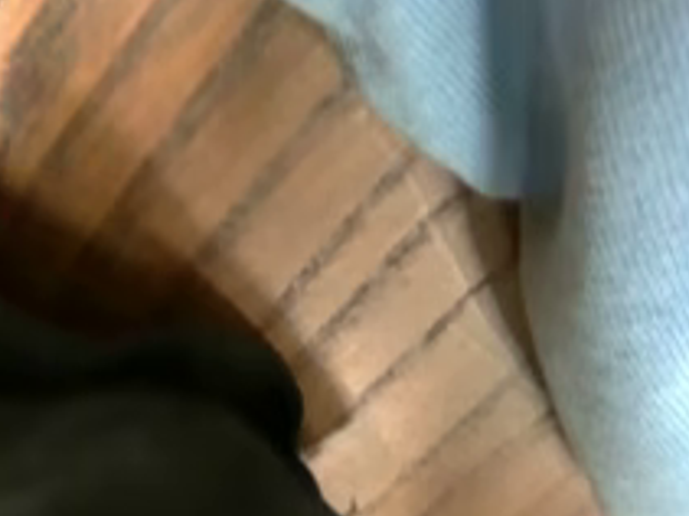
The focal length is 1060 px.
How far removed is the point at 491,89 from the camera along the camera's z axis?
11.0 cm

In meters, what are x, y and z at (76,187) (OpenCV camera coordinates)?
(-0.033, -0.009, 0.129)

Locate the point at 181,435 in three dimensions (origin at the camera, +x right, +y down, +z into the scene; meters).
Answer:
(-0.022, 0.024, 0.141)

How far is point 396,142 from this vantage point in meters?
0.132

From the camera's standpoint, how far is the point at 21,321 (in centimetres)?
13.4

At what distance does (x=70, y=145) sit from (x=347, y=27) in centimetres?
4.0

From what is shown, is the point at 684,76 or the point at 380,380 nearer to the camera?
the point at 684,76

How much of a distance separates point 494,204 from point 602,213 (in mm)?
34

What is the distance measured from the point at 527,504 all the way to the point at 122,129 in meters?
0.079

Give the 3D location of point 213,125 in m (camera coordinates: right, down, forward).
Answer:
(-0.016, -0.016, 0.128)

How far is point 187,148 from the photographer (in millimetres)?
129

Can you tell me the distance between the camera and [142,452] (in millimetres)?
142

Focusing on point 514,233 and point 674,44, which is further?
point 514,233

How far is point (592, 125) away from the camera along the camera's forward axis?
0.323ft

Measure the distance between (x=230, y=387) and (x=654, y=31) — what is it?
0.237 ft

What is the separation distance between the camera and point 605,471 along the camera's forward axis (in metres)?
0.130

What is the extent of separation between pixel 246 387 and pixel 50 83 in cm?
4.8

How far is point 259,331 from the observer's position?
141 mm

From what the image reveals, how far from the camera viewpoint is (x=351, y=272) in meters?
0.138

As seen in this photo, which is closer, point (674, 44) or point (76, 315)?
point (674, 44)

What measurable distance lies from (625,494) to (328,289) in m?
0.042
